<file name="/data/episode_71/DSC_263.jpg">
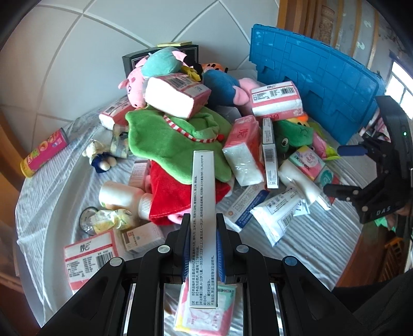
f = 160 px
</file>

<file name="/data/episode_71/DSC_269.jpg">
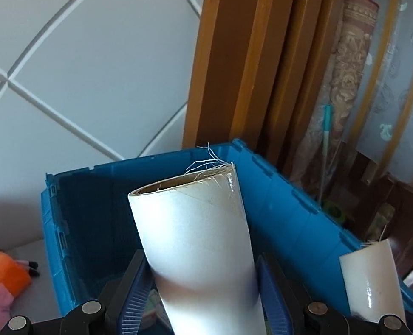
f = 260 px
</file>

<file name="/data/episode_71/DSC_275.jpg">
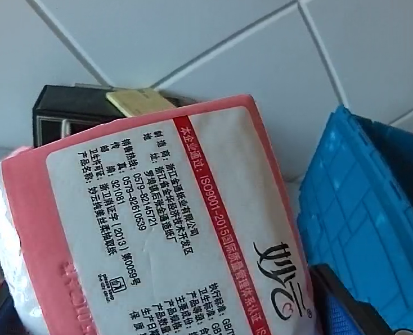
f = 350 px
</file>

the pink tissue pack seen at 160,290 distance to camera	84mm
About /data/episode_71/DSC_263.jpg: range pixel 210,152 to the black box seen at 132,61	510mm
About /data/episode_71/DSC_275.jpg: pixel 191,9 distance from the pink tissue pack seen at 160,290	635mm
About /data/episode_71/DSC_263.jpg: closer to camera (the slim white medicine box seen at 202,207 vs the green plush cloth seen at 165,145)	The slim white medicine box
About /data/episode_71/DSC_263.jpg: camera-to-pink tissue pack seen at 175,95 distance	222mm
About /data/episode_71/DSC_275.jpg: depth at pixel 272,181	101mm
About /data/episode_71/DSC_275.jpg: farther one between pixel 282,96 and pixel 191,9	Pixel 282,96
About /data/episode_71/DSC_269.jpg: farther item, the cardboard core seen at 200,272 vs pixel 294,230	Pixel 294,230
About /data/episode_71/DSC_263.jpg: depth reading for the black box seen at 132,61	393mm
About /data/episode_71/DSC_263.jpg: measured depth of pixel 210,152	136mm
